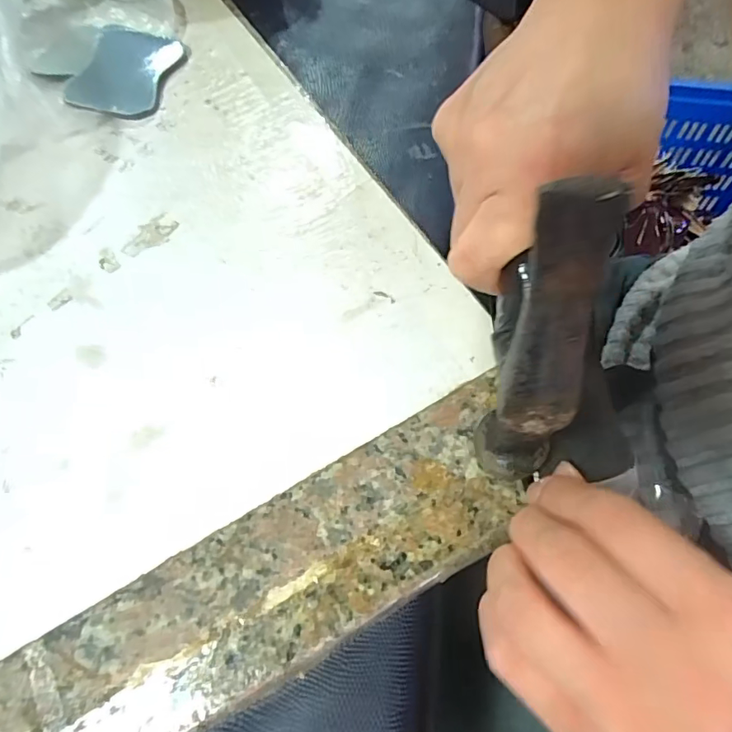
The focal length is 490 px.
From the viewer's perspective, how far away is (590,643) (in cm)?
13.7

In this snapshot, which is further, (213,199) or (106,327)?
(213,199)

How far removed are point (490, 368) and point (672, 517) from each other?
0.16 meters

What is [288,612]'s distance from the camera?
0.18 m

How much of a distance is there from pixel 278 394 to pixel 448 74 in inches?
10.17

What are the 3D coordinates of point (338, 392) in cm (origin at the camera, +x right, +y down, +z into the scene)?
(-1.2, 1.2, 22.1)

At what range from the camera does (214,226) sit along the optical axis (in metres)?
0.27

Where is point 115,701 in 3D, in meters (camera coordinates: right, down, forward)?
(-0.088, 0.118, 0.173)

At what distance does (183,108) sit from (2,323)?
0.17 metres

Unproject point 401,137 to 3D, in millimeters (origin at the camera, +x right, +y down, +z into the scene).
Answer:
(23, -144, 309)

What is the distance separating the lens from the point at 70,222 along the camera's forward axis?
0.27m

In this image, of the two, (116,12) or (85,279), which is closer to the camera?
(85,279)

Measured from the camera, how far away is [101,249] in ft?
0.86

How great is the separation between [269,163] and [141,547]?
212 mm

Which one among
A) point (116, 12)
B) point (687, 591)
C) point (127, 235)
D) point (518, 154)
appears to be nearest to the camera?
point (687, 591)

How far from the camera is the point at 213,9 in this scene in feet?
1.16

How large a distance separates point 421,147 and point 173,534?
0.841 ft

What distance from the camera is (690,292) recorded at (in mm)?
254

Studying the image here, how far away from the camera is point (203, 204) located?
274 mm

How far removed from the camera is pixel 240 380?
226 millimetres

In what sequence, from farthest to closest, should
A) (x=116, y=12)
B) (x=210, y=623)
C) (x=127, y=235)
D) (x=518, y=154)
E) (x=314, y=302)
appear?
1. (x=116, y=12)
2. (x=127, y=235)
3. (x=314, y=302)
4. (x=210, y=623)
5. (x=518, y=154)

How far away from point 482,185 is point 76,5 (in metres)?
0.36
